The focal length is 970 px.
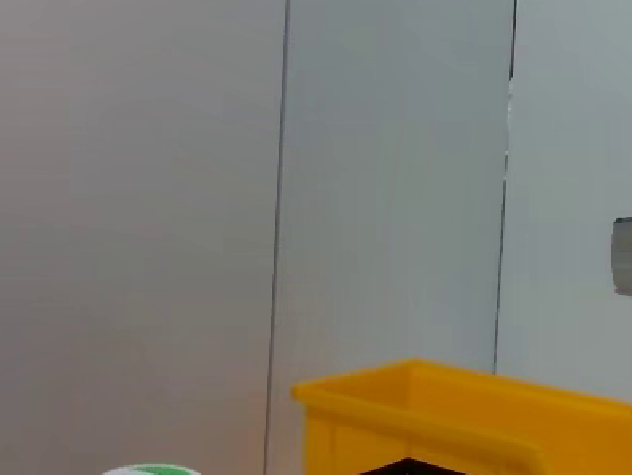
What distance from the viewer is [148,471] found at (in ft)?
0.946

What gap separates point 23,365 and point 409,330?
0.432 meters

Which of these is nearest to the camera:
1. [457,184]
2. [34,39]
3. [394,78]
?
[34,39]

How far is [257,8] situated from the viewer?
0.671m

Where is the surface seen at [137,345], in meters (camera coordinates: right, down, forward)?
(-0.110, 0.066, 0.610)

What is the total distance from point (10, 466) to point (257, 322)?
21.0 cm

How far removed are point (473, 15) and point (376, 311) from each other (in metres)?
0.323

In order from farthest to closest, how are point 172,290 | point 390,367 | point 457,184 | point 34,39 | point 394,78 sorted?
point 457,184
point 394,78
point 390,367
point 172,290
point 34,39

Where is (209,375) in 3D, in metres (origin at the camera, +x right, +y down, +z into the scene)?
(-0.072, 0.093, 0.668)

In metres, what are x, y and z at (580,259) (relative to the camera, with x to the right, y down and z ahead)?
(0.280, 0.023, 1.017)

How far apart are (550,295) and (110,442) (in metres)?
0.575

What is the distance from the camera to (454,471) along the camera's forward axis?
0.518 metres

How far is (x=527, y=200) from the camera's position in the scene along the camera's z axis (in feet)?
3.420

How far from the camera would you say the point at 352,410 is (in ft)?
2.016

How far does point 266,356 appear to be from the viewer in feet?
2.356

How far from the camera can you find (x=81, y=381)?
1.894 ft

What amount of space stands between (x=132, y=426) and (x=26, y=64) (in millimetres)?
232

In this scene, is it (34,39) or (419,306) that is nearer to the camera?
(34,39)

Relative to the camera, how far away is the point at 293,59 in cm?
70.9

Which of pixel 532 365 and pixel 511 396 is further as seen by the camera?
pixel 532 365

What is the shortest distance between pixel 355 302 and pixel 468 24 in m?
0.320

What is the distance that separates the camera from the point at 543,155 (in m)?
1.032

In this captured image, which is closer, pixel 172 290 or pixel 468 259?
pixel 172 290
